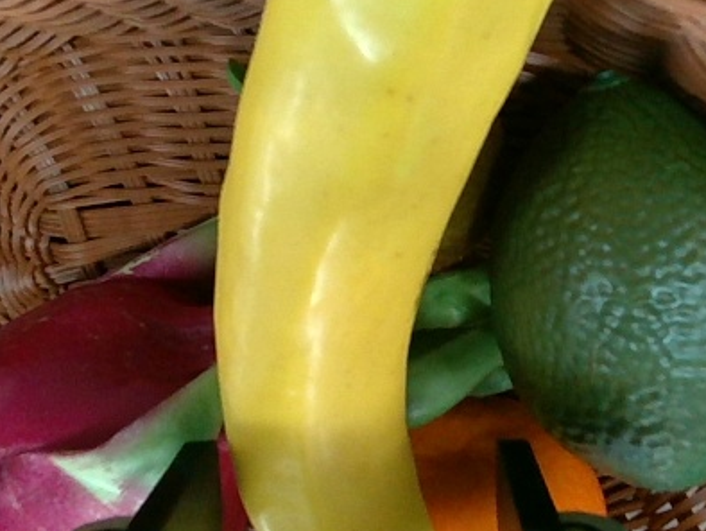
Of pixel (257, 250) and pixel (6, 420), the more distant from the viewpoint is pixel (6, 420).
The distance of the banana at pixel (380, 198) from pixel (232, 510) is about 107 millimetres.
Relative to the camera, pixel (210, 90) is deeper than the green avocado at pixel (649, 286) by 96 millimetres.
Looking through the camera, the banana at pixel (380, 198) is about 104 millimetres away.
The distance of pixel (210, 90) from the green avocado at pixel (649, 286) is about 149 millimetres.
